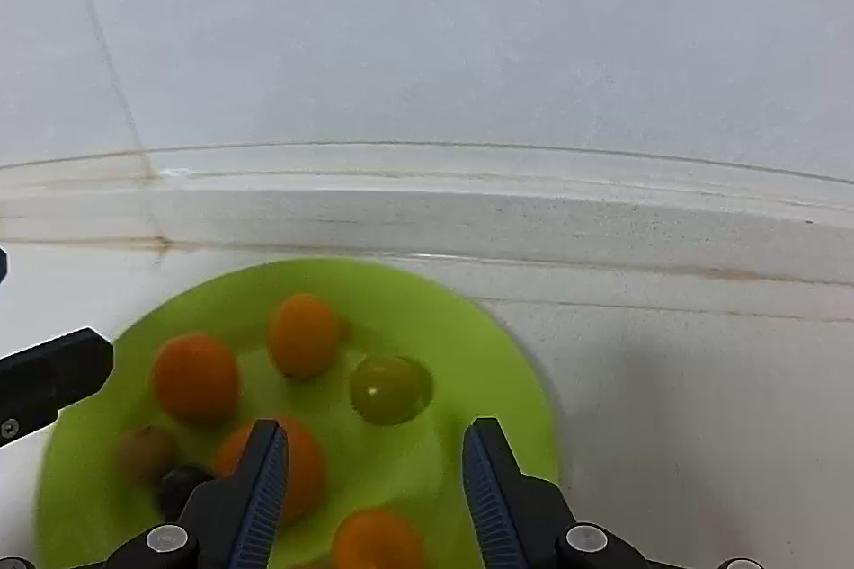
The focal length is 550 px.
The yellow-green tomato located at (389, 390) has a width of 0.03m.
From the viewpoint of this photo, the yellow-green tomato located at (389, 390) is 0.21m away.
